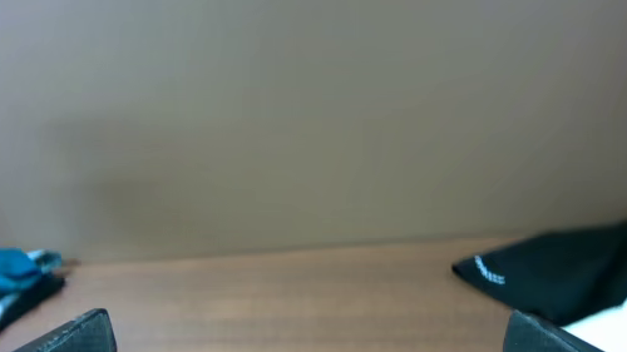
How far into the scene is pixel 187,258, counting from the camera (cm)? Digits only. 72.5
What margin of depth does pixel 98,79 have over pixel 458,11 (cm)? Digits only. 12.8
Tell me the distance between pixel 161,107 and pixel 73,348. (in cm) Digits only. 61.0
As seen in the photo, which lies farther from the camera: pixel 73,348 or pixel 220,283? pixel 220,283
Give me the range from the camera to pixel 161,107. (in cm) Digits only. 63.9
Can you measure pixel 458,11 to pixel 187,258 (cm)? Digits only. 58.2
